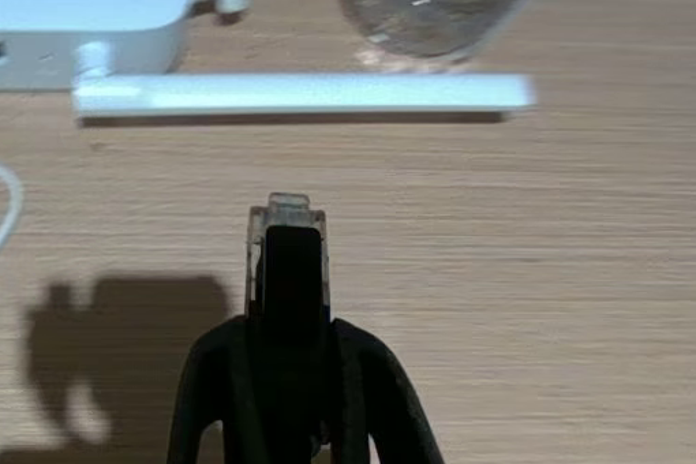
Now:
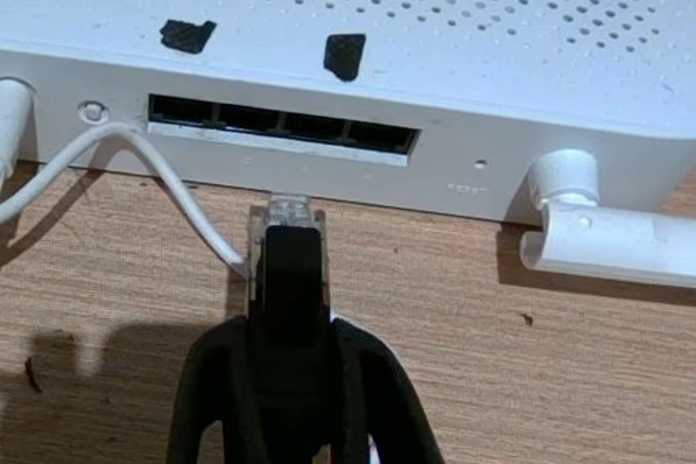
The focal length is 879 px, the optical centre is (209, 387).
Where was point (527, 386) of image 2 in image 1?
[98, 186]
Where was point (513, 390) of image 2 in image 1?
[89, 189]
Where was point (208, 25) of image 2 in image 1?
out of view
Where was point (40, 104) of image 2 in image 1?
out of view
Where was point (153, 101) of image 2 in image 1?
out of view
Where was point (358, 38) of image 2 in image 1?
out of view
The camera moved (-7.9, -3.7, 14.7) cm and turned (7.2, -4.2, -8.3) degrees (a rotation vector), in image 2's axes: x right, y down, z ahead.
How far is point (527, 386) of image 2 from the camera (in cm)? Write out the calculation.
Match in image 1: (98, 186)
Lens distortion: small
Without the rotation = (98, 186) rotated by (-7.2, 4.2, 8.3) degrees = (186, 291)
Disparity in x = 186 - 527 = -341 px
Pixels from centre = 186 - 209 = -23 px
Depth = (focal length * move right - pixels from centre * move ahead) / disparity = (879 * (-7.9) - (-23) * 14.7) / (-341) = (-6944.1 - (-338.1)) / (-341) = -6606 / (-341) = 19.4 cm
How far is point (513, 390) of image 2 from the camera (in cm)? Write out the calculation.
Match in image 1: (89, 189)
Lens distortion: small
Without the rotation = (89, 189) rotated by (-7.2, 4.2, 8.3) degrees = (177, 293)
Disparity in x = 177 - 513 = -336 px
Pixels from centre = 177 - 209 = -32 px
Depth = (focal length * move right - pixels from centre * move ahead) / disparity = (879 * (-7.9) - (-32) * 14.7) / (-336) = (-6944.1 - (-470.4)) / (-336) = -6473.7 / (-336) = 19.3 cm
